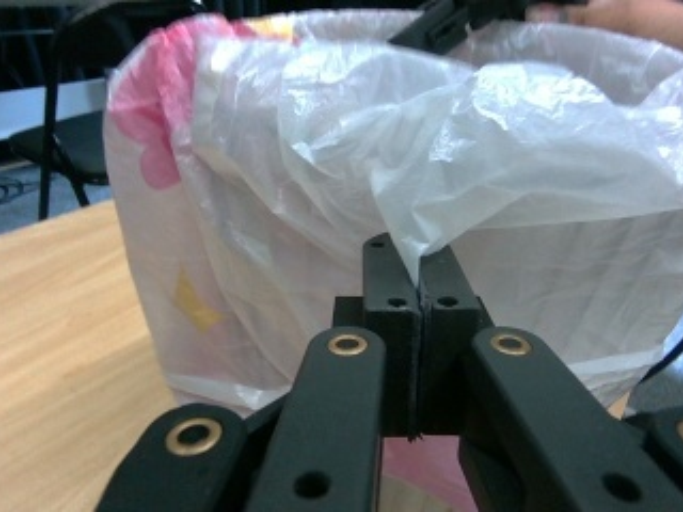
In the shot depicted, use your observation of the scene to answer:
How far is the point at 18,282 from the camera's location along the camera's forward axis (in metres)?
0.46

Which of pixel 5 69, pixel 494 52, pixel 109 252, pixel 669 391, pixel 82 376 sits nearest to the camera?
pixel 494 52

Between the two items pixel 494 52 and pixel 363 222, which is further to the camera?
pixel 494 52

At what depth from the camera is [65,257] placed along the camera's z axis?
49.4cm

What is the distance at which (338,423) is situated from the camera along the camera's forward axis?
0.06 metres

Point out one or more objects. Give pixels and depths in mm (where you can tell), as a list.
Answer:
- clear plastic bag (504, 161)
- wooden table (1, 344): 388 mm

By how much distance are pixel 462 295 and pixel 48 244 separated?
54.8cm

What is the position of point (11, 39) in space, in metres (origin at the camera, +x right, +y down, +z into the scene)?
(-1.093, -0.719, 1.568)

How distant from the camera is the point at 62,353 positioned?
0.38 m

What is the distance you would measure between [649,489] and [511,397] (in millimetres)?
18

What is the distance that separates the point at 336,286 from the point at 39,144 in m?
1.28

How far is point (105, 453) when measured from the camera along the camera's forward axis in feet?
1.02

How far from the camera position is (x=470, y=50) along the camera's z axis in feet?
0.83

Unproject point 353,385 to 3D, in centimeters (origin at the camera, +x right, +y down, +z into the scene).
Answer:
(0.2, 1.8, 6.4)

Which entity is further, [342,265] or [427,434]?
[342,265]

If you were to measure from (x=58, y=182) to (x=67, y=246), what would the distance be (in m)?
1.61

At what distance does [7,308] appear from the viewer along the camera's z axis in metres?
0.42

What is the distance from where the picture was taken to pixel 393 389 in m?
0.08
